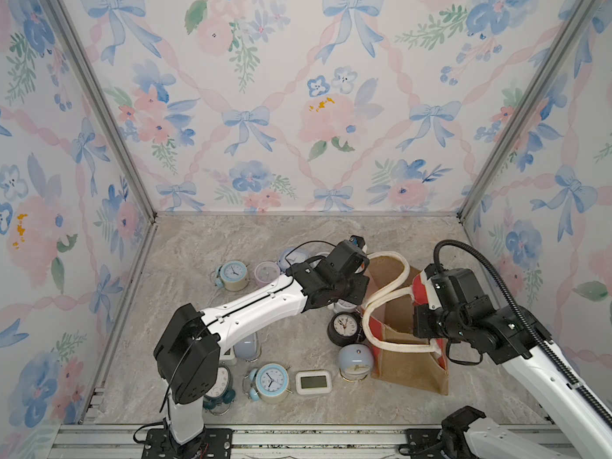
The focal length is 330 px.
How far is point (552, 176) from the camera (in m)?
0.854
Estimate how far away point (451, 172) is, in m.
1.132
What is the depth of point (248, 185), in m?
1.179
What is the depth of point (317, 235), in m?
1.176
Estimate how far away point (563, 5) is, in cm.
76.2
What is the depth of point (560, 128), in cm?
83.6
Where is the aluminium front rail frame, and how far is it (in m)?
(267, 450), 0.764 m
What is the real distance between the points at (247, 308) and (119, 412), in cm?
55.6
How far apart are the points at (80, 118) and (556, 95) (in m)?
1.251
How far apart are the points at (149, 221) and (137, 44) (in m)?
0.617
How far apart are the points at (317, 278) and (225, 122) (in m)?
0.639
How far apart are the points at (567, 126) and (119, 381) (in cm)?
130.9
